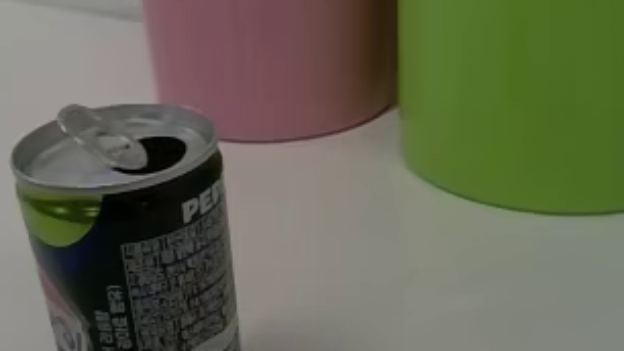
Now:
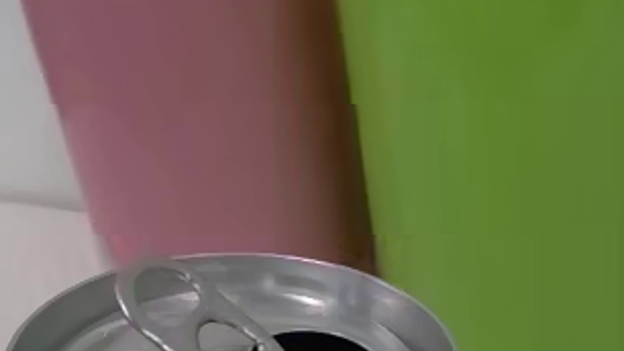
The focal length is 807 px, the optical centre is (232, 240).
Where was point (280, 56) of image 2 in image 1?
out of view
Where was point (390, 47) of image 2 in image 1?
out of view
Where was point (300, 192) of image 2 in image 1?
out of view
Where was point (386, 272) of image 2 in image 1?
[403, 22]
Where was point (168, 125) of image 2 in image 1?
out of view
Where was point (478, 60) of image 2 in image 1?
out of view
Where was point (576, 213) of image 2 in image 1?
out of view
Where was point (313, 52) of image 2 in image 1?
out of view
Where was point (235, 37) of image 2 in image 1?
out of view
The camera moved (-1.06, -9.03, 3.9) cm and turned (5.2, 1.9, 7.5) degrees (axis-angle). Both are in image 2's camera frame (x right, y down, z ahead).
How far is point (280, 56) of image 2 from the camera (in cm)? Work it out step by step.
In image 1: out of view, so can't triangulate
Depth by eye ≈ 33.9 cm
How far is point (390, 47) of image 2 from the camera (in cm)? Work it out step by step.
In image 1: out of view, so can't triangulate
Depth by eye ≈ 27.6 cm
